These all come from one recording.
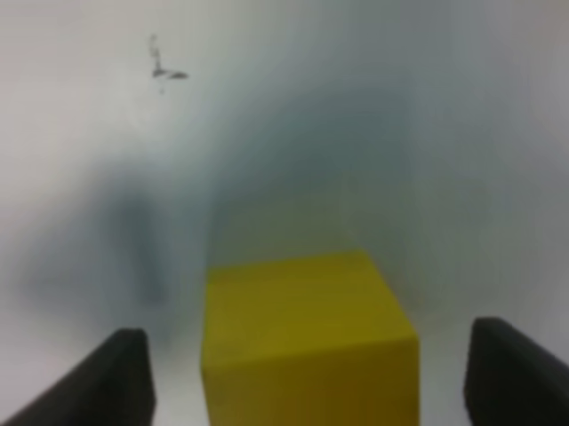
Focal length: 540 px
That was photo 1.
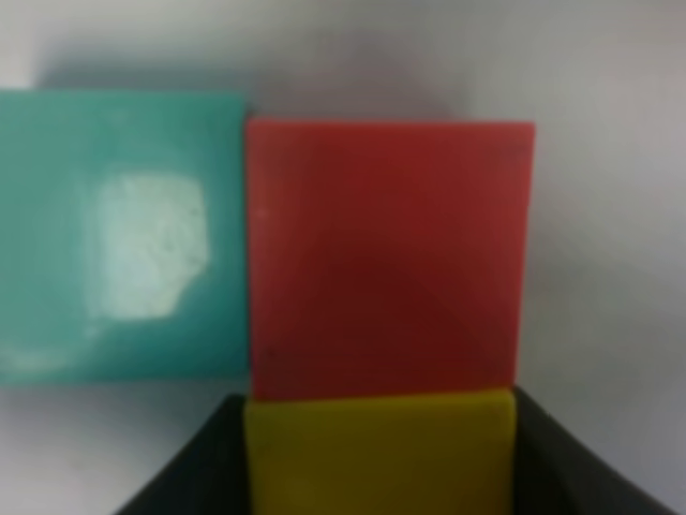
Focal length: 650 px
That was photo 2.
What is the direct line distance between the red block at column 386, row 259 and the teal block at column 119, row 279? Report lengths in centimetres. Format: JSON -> {"estimate_cm": 4.0}
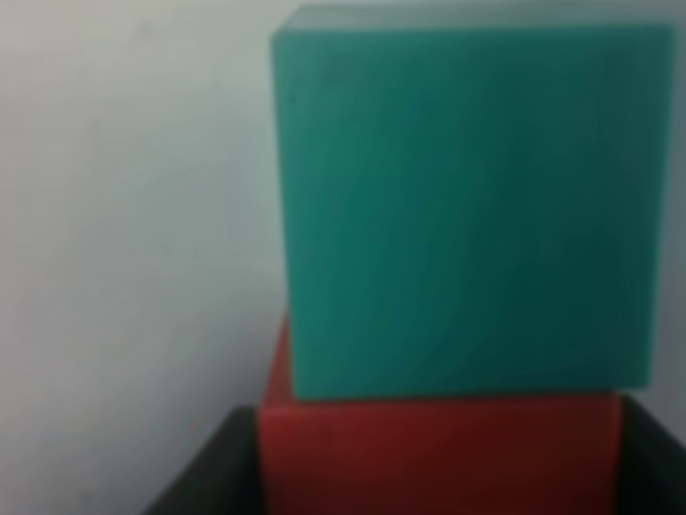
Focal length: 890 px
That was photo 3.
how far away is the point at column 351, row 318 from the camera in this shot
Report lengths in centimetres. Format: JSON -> {"estimate_cm": 9.9}
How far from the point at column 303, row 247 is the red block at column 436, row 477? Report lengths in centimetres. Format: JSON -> {"estimate_cm": 3.2}
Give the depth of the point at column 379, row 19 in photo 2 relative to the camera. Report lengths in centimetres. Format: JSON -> {"estimate_cm": 11.7}
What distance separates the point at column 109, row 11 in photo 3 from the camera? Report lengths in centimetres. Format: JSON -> {"estimate_cm": 11.9}
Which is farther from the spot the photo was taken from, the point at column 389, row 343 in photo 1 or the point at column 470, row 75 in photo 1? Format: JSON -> {"estimate": "point at column 470, row 75 in photo 1"}
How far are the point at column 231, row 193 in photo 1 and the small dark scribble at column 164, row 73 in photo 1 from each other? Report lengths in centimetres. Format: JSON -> {"estimate_cm": 3.0}
